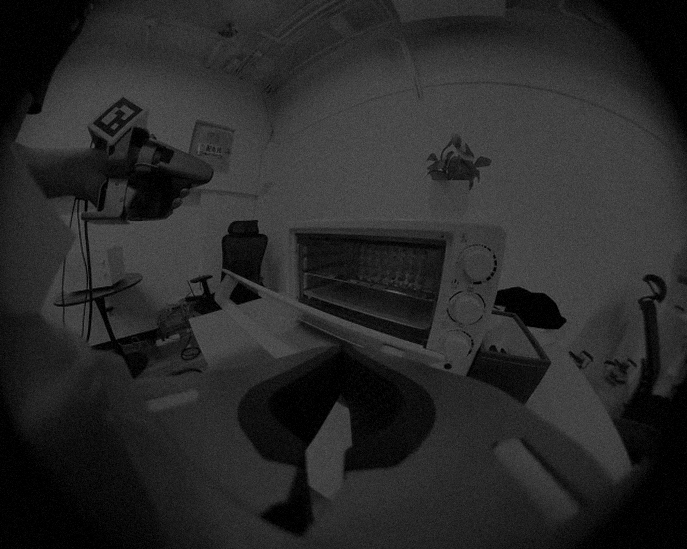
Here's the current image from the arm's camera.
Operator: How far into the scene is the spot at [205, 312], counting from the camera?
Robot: approximately 103 centimeters
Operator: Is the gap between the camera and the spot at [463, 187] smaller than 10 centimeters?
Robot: no
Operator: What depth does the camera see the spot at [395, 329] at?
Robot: approximately 29 centimeters
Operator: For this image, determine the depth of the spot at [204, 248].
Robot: approximately 140 centimeters
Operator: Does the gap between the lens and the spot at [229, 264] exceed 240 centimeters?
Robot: no
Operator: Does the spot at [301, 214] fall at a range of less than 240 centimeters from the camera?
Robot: yes
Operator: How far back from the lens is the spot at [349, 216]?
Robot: approximately 121 centimeters
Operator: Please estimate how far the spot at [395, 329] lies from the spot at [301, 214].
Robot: approximately 146 centimeters
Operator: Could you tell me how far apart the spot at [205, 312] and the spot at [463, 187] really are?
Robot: approximately 158 centimeters
